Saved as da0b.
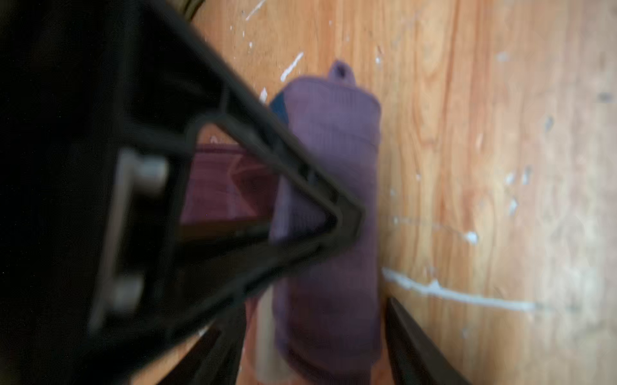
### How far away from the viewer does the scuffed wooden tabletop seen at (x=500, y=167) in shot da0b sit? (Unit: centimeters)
7.6 cm.

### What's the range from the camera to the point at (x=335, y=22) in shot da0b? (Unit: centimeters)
About 10.9 cm.

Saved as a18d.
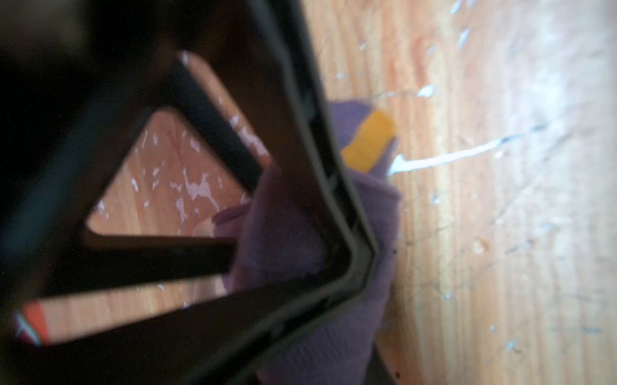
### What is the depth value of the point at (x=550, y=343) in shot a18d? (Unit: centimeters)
That's 6.6 cm.

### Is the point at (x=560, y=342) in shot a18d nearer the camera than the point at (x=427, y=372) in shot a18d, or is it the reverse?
That would be the point at (x=560, y=342) in shot a18d.

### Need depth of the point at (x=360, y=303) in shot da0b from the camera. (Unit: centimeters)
That's 8.1 cm.

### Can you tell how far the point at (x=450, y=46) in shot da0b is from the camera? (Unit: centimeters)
The camera is 8.3 cm from the point at (x=450, y=46) in shot da0b.

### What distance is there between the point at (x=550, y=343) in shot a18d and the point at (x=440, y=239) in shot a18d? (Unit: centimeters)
It's about 4.0 cm.

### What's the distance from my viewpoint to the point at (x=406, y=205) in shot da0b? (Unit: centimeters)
The point at (x=406, y=205) in shot da0b sits about 9.3 cm away.

